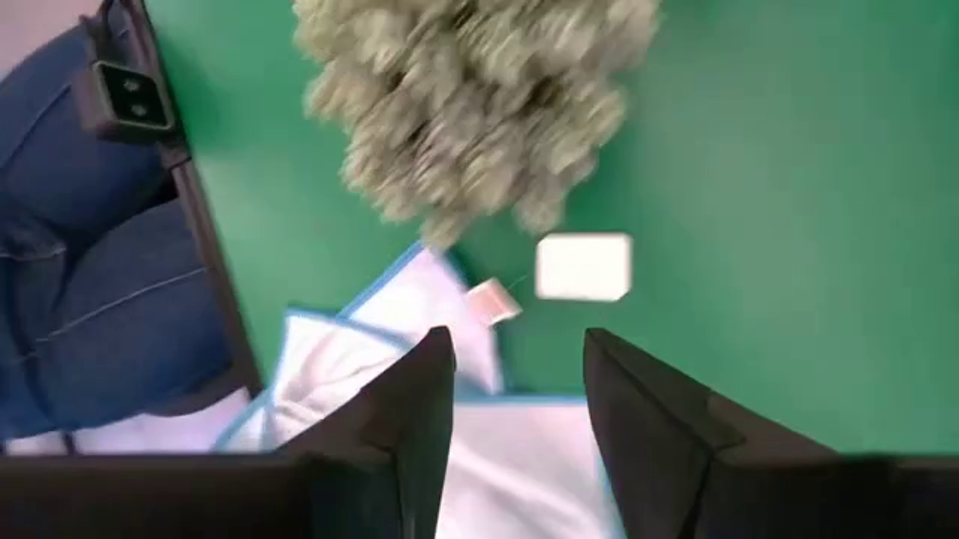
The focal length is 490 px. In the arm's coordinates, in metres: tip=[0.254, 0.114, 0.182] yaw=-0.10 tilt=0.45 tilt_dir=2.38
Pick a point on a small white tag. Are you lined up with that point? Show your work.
Small white tag: at (583, 267)
Where the gripper would land: (610, 273)
Offset right in the image ≈ -0.016 m
Offset up in the image ≈ 0.003 m
Image right, in the arm's axes = (cos(yaw), sin(yaw)) = (cos(-0.10), sin(-0.10)) = (0.995, -0.100)
Image up, in the arm's axes = (-sin(yaw), cos(yaw)) = (0.100, 0.995)
Move = offset right × image right + offset up × image up = -0.016 × (0.995, -0.100) + 0.003 × (0.100, 0.995) = (-0.016, 0.005) m
Target = tip + move = (0.254, 0.114) + (-0.016, 0.005) = (0.238, 0.119) m
Distance to move = √((-0.016)² + 0.005²) = 0.017 m
Lined up (within 0.02 m)? 0.017 < 0.02, so yes
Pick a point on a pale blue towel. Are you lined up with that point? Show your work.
Pale blue towel: at (333, 358)
Where the gripper would land: (610, 273)
Offset right in the image ≈ -0.185 m
Offset up in the image ≈ -0.066 m
Image right, in the arm's axes = (cos(yaw), sin(yaw)) = (cos(-0.10), sin(-0.10)) = (0.995, -0.100)
Image up, in the arm's axes = (-sin(yaw), cos(yaw)) = (0.100, 0.995)
Move = offset right × image right + offset up × image up = -0.185 × (0.995, -0.100) + (-0.066) × (0.100, 0.995) = (-0.191, -0.047) m
Target = tip + move = (0.254, 0.114) + (-0.191, -0.047) = (0.063, 0.067) m
Distance to move = √((-0.191)² + (-0.047)²) = 0.197 m
Lined up (within 0.02 m)? 0.197 ≥ 0.02, so no
